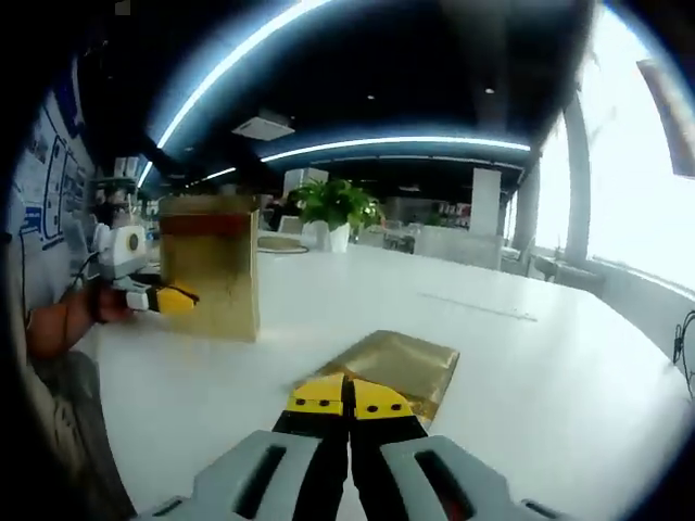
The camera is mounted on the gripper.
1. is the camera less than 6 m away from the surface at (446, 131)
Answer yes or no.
Yes.
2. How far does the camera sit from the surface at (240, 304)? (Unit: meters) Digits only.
0.24
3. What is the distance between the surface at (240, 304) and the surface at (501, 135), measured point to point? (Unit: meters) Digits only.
4.65
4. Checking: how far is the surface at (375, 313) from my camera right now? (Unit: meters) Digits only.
0.38
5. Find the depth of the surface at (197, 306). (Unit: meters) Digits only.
0.22
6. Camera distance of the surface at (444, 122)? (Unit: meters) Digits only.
3.19
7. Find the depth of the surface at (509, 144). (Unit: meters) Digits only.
3.04
